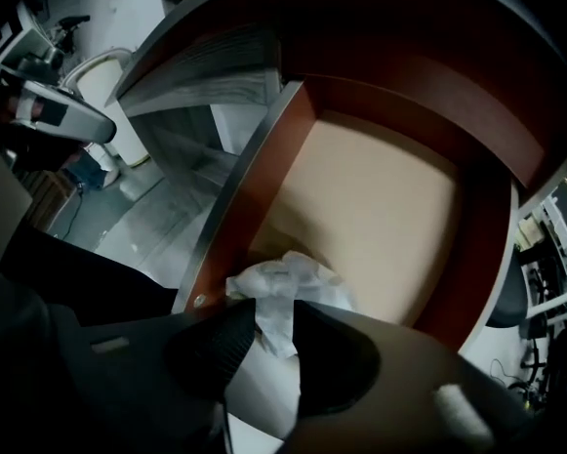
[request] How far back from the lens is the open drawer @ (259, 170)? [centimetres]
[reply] That's 9.7 centimetres.
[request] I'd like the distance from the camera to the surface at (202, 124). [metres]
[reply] 0.558 metres from the camera.
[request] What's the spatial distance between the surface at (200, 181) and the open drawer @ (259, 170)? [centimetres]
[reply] ~78.1 centimetres
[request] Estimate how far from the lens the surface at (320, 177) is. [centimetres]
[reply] I'd say 13.0 centimetres.
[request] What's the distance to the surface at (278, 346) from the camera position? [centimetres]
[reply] 10.7 centimetres from the camera.
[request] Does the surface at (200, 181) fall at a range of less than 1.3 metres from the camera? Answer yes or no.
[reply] Yes
